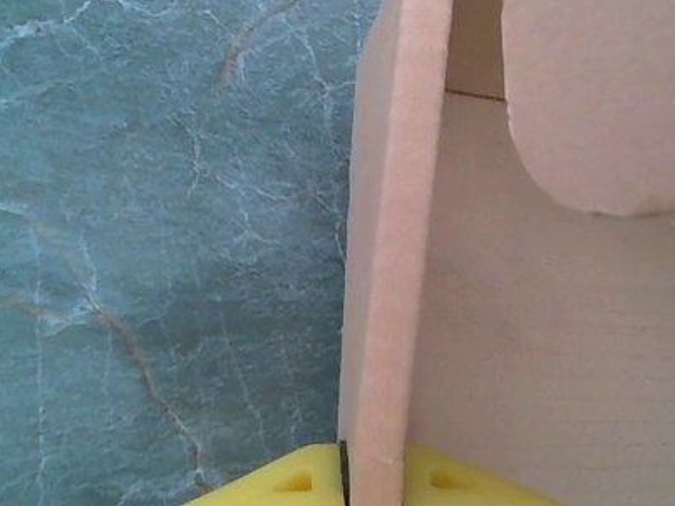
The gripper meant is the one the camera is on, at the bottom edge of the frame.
Where's the paper box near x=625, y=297 relative to you, gripper frame, all three ways? Roughly is fine.
2 in to the right, then 0 in up, then 2 in forward

